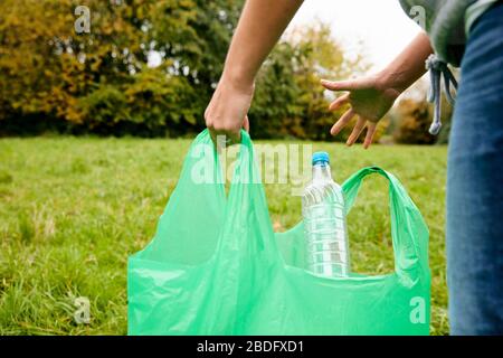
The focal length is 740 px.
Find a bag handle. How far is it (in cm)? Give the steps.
Location: (400, 223)
Edges: (363, 168), (427, 271)
Apparent size = √((427 − 363)² + (271 − 168)²) = 121 px
Real size ≈ 20.1 cm
Distance = focal length × real size / apparent size = 740 × 20.1 / 121 = 122.9 cm
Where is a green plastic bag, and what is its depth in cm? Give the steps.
Location: (266, 265)
Edges: (130, 256), (429, 283)
Apparent size = √((429 − 130)² + (283 − 256)²) = 300 px
Real size ≈ 47.6 cm
Distance = focal length × real size / apparent size = 740 × 47.6 / 300 = 117.4 cm
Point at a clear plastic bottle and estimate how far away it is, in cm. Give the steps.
Location: (324, 223)
Edges: (319, 152), (330, 276)
Apparent size = √((330 − 319)² + (276 − 152)²) = 124 px
Real size ≈ 22.5 cm
Distance = focal length × real size / apparent size = 740 × 22.5 / 124 = 134.3 cm
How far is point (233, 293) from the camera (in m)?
1.13
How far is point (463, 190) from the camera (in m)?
0.91
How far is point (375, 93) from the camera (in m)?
1.35
